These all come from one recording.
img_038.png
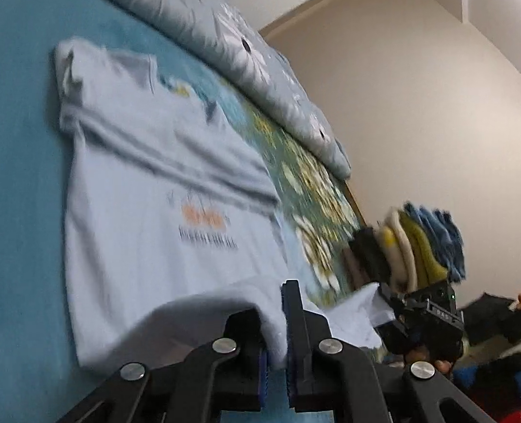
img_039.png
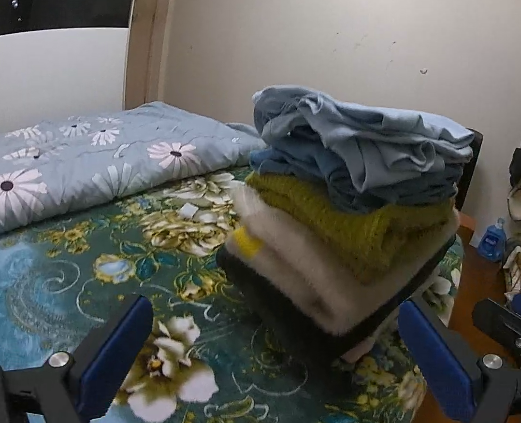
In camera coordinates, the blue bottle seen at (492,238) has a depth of 1.39 m.
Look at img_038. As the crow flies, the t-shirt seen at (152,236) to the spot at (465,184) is 2.41 m.
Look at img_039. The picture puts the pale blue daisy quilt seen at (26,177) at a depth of 0.52 m.
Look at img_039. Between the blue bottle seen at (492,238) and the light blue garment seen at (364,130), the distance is 1.78 m.
